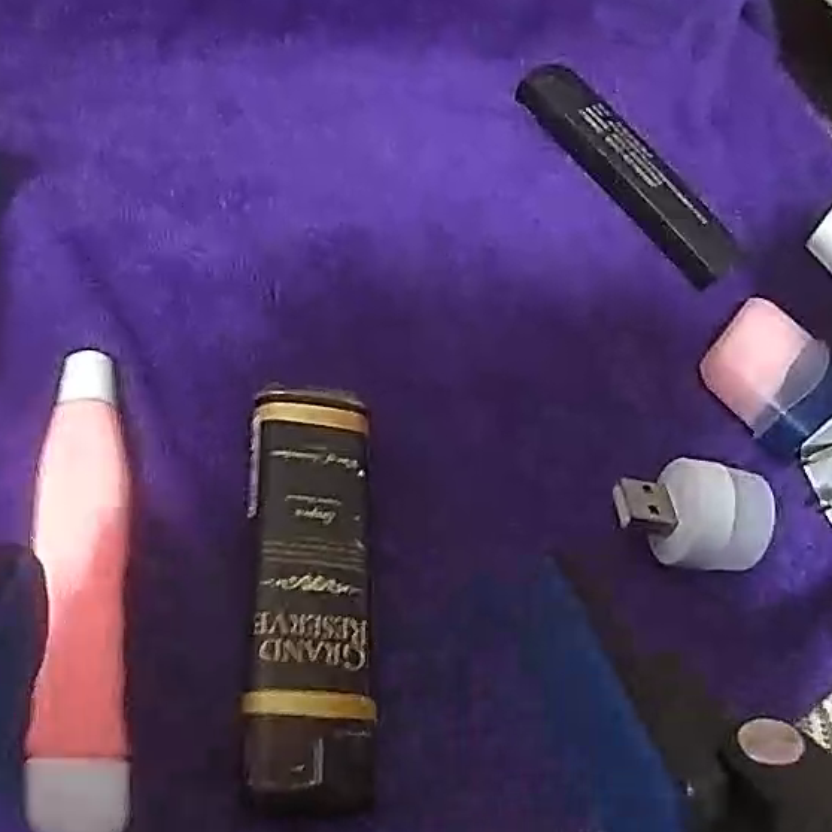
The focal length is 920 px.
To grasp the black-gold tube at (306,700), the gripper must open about 20 mm.
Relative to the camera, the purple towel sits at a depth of 221 mm.
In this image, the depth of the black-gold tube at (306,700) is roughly 144 mm.
